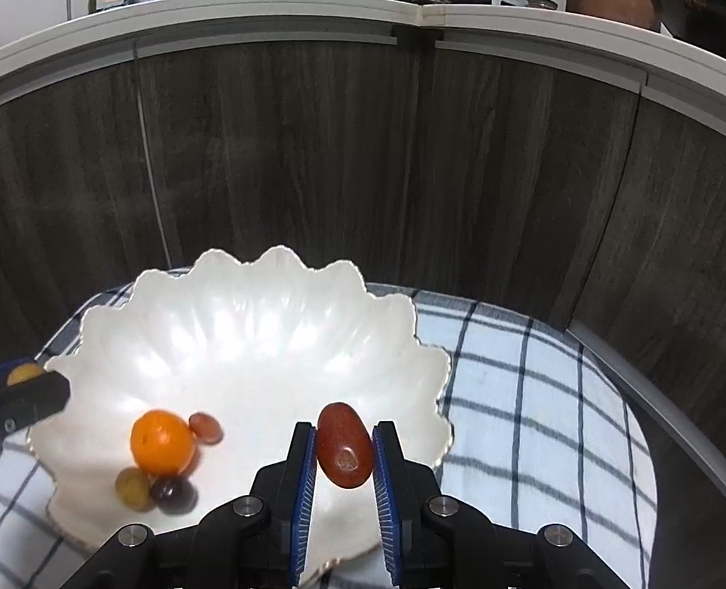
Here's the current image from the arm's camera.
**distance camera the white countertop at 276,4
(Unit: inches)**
Roughly 15.3 inches.

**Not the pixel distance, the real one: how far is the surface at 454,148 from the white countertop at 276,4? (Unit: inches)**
Roughly 13.7 inches.

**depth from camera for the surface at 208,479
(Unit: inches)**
Roughly 8.6 inches.

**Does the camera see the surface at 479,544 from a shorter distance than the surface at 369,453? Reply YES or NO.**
YES.

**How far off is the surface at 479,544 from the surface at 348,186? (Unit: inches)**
Roughly 24.7 inches.

